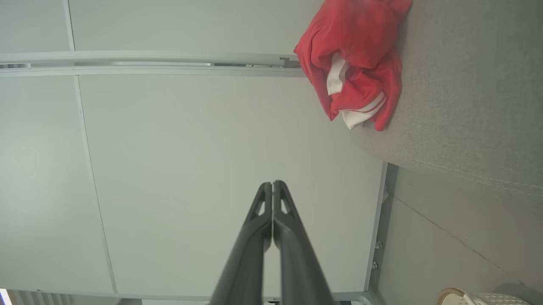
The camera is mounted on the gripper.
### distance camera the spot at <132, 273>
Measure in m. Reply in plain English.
Approximately 0.881 m.

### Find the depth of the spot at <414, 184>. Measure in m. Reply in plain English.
Depth: 0.784 m.

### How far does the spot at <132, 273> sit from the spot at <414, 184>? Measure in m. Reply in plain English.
1.211 m or so.

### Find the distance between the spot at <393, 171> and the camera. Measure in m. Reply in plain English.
The camera is 0.868 m from the spot at <393, 171>.

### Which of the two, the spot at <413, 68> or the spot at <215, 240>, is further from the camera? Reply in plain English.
The spot at <215, 240> is farther.

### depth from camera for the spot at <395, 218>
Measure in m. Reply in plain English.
0.876 m, roughly.

